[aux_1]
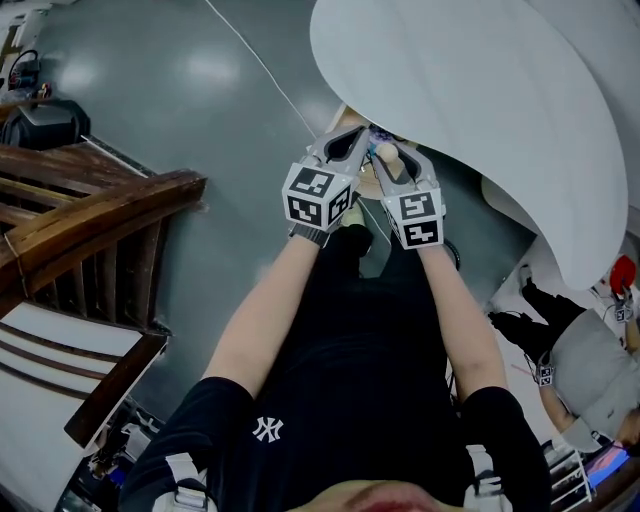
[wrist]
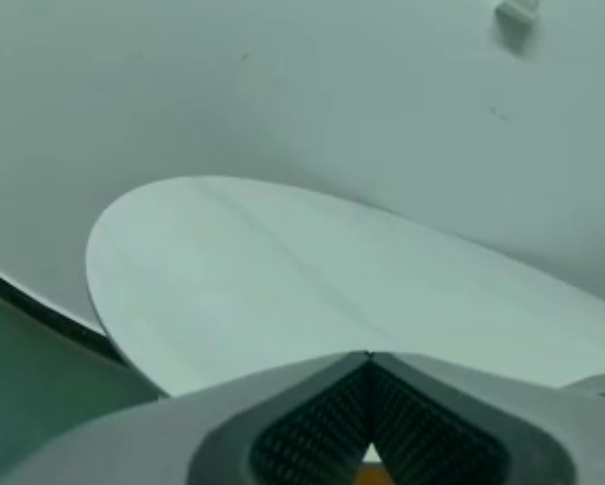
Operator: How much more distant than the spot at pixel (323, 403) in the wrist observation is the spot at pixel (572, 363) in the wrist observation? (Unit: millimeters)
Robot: 218 mm
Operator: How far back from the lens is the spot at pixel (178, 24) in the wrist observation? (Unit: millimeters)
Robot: 579 mm
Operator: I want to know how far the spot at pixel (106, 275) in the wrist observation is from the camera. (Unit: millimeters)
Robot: 239 mm
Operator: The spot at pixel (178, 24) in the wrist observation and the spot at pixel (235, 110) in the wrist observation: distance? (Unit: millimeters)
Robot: 231 mm
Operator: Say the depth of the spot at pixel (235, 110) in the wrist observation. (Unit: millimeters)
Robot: 641 mm
